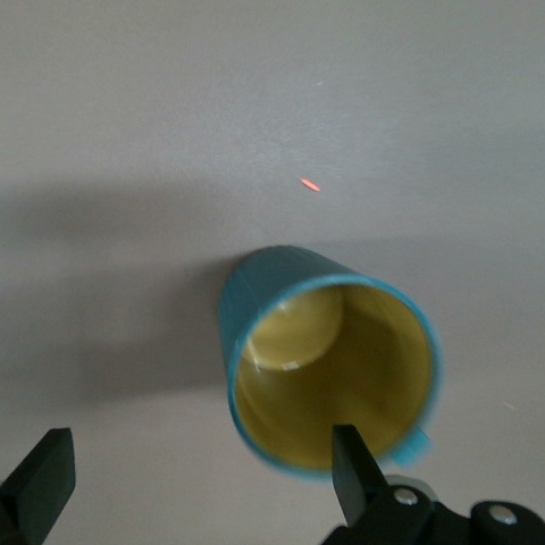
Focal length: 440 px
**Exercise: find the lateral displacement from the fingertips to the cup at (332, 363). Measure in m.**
right: 0.068 metres

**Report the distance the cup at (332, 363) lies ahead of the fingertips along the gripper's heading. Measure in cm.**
8.2 centimetres

